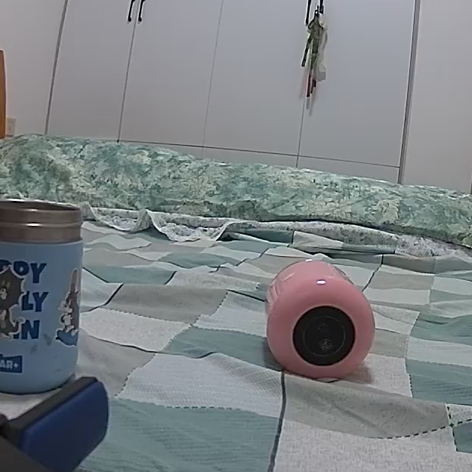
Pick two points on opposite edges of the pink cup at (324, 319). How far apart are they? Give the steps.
Real size ≈ 7.9 cm
Endpoints: (266, 319), (373, 319)
Size in pixels = 373 - 266 = 107 px
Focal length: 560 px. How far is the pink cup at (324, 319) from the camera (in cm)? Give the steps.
Depth = focal length · real size / size in pixels = 560 · 7.9 / 107 = 41.3 cm
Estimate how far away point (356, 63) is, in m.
2.292
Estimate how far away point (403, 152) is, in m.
2.294
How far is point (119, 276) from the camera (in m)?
0.630
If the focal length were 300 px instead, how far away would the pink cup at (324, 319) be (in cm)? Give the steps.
Depth = focal length · real size / size in pixels = 300 · 7.9 / 107 = 22.1 cm
